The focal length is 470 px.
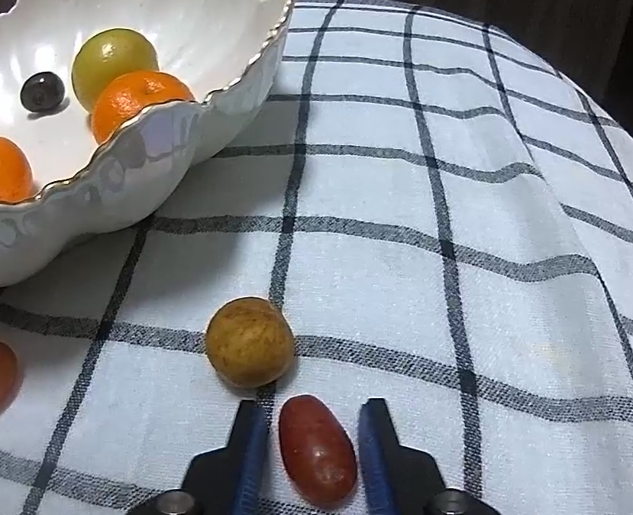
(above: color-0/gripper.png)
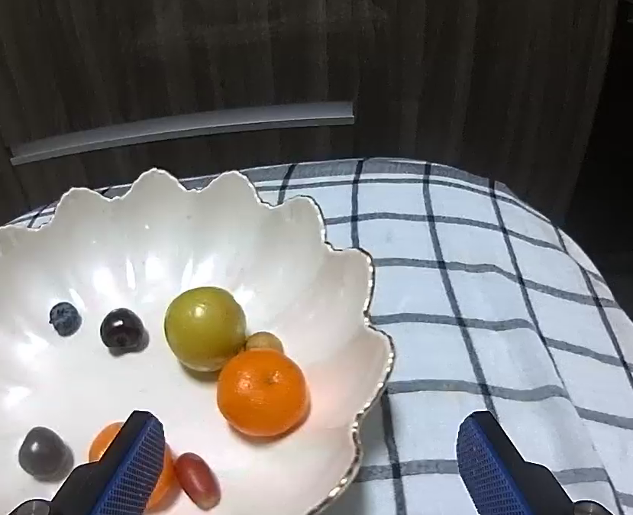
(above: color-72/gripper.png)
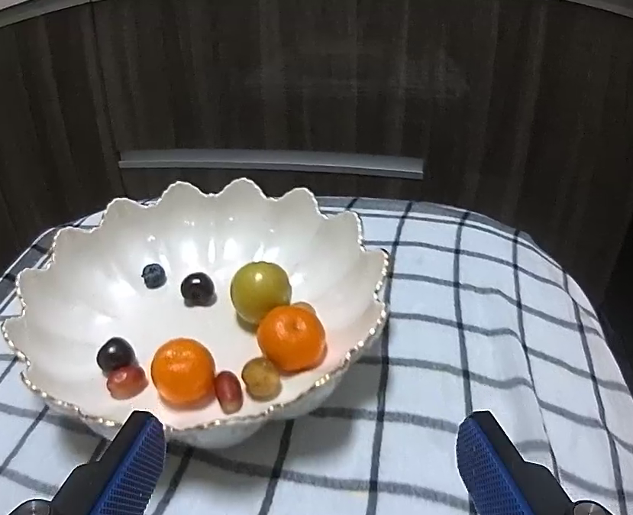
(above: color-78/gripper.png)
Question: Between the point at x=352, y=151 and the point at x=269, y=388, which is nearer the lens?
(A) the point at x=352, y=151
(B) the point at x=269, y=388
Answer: B

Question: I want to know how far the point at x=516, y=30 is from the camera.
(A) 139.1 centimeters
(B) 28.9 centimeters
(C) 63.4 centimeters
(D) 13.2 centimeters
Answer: C

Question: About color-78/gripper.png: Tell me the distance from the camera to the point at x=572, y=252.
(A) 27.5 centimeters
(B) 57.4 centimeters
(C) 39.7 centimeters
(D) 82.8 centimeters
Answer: D

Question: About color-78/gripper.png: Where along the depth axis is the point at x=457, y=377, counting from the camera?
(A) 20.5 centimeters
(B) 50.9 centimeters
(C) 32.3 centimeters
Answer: C

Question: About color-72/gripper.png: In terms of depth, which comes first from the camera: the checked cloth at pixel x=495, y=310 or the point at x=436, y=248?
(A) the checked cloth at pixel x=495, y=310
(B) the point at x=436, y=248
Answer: A

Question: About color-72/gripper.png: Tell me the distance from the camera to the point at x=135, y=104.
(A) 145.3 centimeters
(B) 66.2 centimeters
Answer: B

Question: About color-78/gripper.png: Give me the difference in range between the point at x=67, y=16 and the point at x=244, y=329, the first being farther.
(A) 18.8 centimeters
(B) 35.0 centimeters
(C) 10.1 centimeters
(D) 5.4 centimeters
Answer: B

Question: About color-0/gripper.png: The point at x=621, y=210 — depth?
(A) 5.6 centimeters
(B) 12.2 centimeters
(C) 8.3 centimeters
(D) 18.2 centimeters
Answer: D

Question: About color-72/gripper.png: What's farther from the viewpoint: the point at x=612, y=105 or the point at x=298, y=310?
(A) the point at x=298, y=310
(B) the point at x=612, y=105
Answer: B

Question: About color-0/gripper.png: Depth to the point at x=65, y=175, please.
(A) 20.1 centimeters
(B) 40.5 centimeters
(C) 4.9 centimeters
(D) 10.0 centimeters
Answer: A

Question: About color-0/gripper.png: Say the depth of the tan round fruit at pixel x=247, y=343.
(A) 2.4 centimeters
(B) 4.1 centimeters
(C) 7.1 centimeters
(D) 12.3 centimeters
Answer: D

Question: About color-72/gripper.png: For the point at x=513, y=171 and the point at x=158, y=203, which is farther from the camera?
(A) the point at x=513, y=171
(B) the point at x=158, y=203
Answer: A

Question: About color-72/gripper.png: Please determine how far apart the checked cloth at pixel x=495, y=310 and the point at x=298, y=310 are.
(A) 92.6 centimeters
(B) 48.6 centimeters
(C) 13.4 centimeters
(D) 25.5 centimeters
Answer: C

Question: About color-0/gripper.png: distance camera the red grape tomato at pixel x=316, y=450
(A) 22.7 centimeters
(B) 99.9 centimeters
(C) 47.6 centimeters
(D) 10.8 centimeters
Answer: D

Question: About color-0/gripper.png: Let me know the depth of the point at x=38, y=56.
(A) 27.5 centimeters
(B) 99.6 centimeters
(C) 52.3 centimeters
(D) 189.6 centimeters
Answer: A

